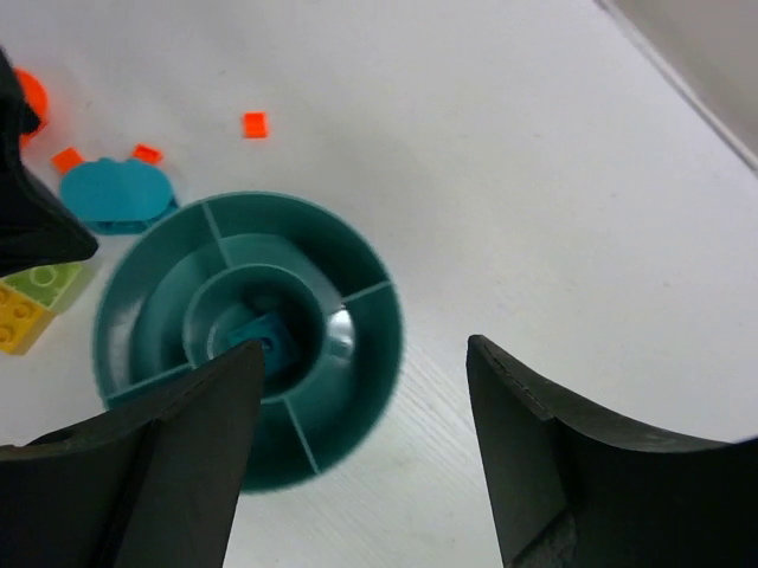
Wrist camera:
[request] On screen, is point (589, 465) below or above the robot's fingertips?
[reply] below
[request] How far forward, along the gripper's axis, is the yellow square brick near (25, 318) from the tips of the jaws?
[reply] 3.1 in
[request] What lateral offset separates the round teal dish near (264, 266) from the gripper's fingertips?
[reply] left: 1.8 in
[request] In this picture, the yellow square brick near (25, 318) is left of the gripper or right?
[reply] left
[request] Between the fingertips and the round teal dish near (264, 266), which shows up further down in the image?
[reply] the fingertips
